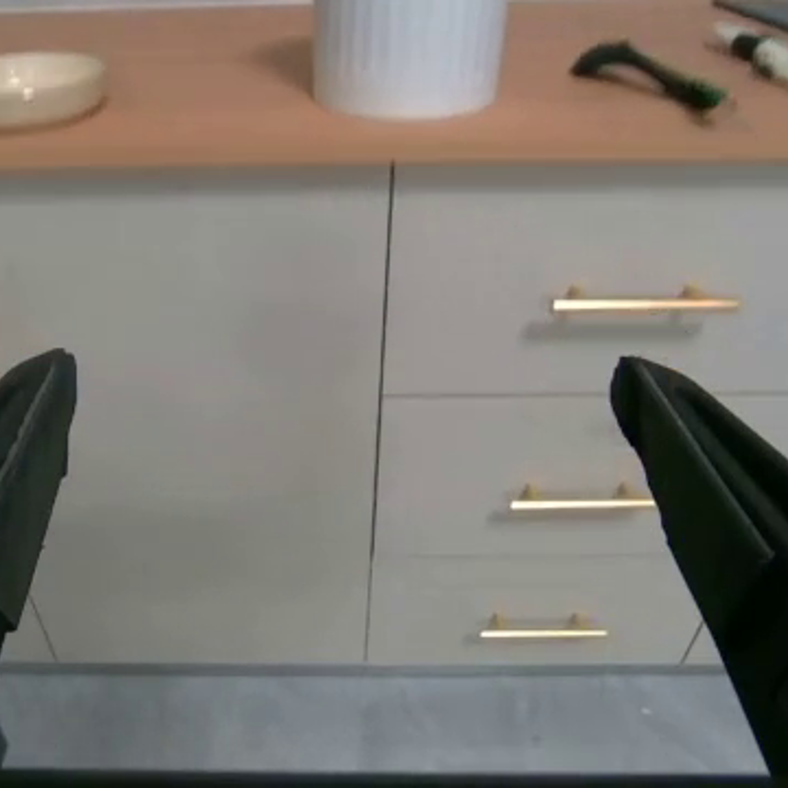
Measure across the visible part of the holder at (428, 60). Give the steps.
Actual size ≈ 13.1 cm
Edge pixels: (314, 60), (500, 60)
Apparent size = 500 − 314 = 186 px
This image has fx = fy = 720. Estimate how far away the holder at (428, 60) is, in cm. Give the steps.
Distance from the camera = focal length × actual size / apparent size = 720 × 13.1 / 186 = 50.7 cm
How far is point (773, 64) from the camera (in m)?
0.58
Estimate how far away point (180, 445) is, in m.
0.66
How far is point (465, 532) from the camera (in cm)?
72.5
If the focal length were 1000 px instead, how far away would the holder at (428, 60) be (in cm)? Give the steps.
Distance from the camera = focal length × actual size / apparent size = 1000 × 13.1 / 186 = 70.4 cm
